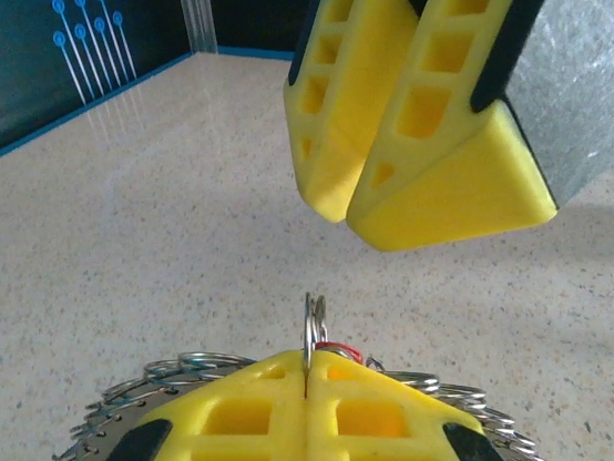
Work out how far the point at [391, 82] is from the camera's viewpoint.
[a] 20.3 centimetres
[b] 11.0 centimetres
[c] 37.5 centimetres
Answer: b
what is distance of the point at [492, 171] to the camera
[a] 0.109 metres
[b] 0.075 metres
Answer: b
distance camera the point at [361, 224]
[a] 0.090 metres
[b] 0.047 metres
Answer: a
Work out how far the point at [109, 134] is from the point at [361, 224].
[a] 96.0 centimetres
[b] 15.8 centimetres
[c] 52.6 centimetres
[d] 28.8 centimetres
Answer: c
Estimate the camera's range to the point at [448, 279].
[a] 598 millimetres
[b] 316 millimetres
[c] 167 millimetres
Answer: b
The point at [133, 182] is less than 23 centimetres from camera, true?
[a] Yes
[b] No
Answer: b
